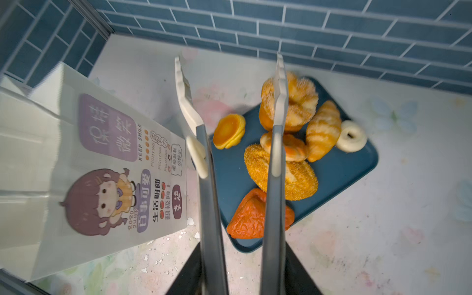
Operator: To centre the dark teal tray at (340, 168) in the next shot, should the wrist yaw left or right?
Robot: right
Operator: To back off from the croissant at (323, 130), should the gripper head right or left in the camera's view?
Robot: left
